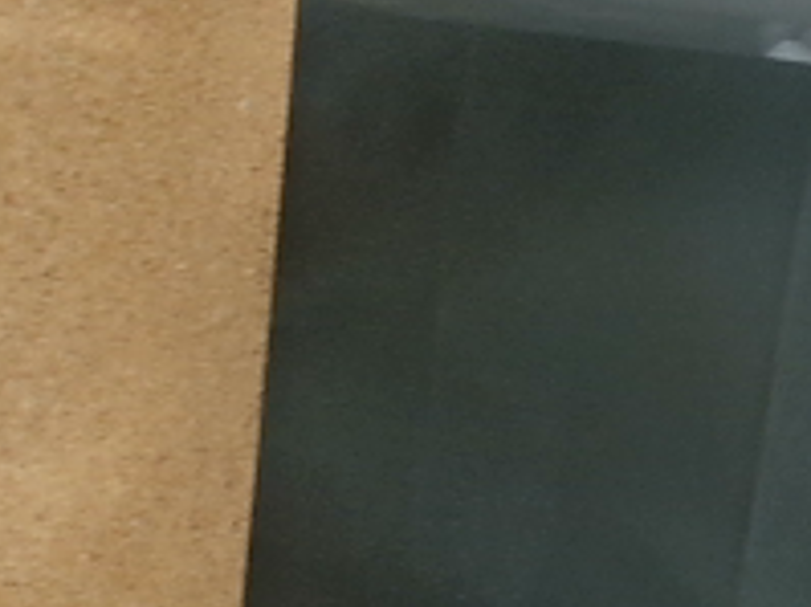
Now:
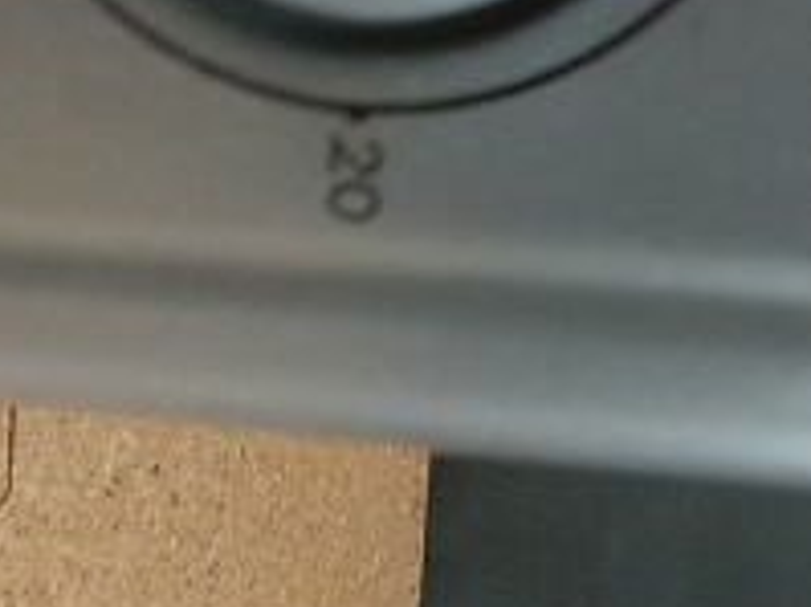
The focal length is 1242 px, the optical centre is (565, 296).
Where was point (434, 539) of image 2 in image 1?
[279, 309]
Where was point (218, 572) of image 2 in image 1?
[53, 277]
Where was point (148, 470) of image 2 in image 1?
out of view
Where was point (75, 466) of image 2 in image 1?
out of view
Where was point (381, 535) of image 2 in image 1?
[223, 291]
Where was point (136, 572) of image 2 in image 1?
out of view
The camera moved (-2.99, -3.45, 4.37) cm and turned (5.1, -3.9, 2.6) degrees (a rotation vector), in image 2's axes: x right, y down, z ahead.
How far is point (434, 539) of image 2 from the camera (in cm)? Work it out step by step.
In image 1: (279, 309)
Lens distortion: small
Corrected for the turn = (279, 309) rotated by (-5.1, 3.9, -2.6) degrees = (369, 430)
Parallax in y = 430 − 539 = -109 px
Pixels from centre = 430 − 296 = 134 px
Depth = (focal length × move down − pixels from centre × move ahead) ÷ parallax = (1242 × (-3.45) − 134 × 4.37) ÷ (-109) = (-4284.9 − 585.58) ÷ (-109) = -4870.48 ÷ (-109) = 44.7 cm
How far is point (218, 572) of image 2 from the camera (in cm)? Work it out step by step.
In image 1: (53, 277)
Lens distortion: small
Corrected for the turn = (53, 277) rotated by (-5.1, 3.9, -2.6) degrees = (150, 408)
Parallax in y = 408 − 572 = -164 px
Pixels from centre = 408 − 296 = 112 px
Depth = (focal length × move down − pixels from centre × move ahead) ÷ parallax = (1242 × (-3.45) − 112 × 4.37) ÷ (-164) = (-4284.9 − 489.44) ÷ (-164) = -4774.34 ÷ (-164) = 29.1 cm
